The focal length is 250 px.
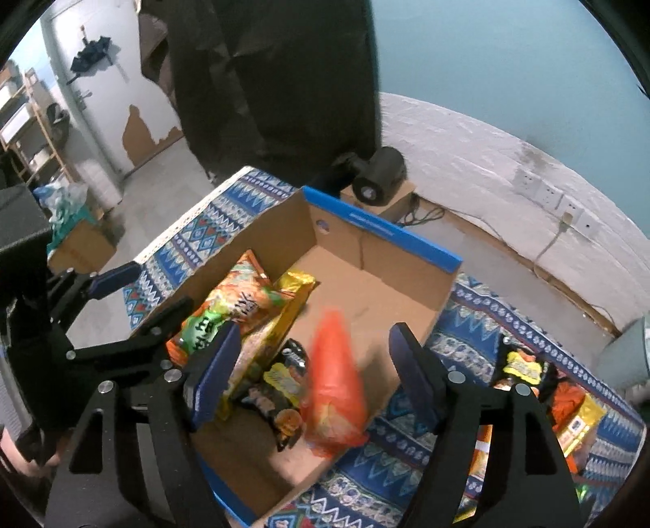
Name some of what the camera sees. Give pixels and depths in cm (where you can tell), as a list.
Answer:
- orange-and-green bag (228, 313): 25.3 cm
- blurred orange snack bag (335, 390)

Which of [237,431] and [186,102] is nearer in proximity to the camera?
[237,431]

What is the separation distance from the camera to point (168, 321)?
148 mm

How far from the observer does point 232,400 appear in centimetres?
24.4

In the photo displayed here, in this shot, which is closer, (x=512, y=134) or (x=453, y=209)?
(x=512, y=134)

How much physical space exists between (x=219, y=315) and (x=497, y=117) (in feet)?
2.592

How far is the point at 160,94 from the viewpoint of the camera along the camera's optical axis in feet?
4.987

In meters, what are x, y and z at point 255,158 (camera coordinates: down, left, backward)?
(-0.263, 0.149, -0.582)

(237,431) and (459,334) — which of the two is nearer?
(237,431)

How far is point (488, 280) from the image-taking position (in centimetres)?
68.7

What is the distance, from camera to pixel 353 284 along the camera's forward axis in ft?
1.144

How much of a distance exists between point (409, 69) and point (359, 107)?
21.2cm

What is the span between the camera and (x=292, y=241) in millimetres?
359

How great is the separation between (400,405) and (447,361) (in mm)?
74

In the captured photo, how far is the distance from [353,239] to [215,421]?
293 millimetres

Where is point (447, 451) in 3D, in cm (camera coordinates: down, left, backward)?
(4.8, -3.4, -4.3)

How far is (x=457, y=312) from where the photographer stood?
11.25 inches

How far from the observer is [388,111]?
72.7cm
